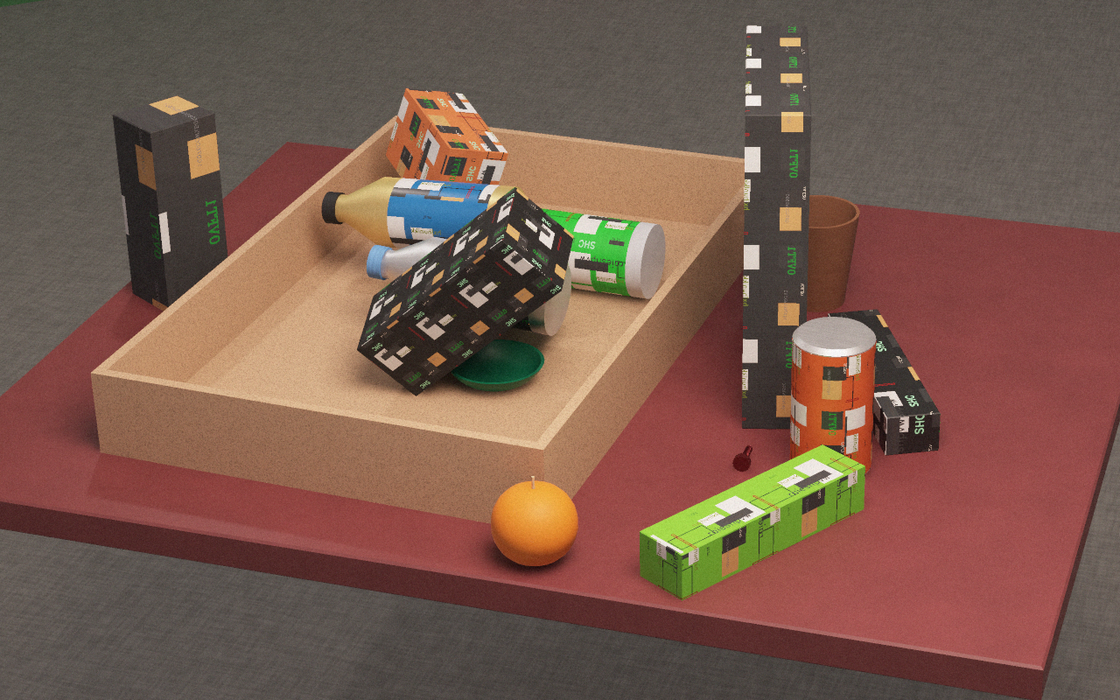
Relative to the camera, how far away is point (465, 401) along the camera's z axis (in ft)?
6.977

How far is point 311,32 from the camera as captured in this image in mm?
5045

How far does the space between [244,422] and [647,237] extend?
17.98 inches

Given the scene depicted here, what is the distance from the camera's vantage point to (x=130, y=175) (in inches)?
89.29

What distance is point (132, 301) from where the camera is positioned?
7.632ft

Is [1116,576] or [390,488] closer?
[390,488]

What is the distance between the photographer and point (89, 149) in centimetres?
451.3

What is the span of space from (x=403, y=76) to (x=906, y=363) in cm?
282.6

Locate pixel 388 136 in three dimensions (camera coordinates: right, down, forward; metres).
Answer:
(-0.173, -0.216, 2.495)

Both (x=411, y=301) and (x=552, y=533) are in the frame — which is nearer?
(x=552, y=533)

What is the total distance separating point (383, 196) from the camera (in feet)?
7.464

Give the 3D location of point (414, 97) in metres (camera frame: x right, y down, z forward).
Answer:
(-0.139, -0.241, 2.367)

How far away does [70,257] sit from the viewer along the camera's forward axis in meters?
4.091

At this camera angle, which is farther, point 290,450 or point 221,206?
point 221,206

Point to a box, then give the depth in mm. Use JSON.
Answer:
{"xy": [466, 292], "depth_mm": 2051}

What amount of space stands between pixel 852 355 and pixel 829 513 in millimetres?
124

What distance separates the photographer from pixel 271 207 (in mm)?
2514

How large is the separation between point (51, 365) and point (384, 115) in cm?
245.7
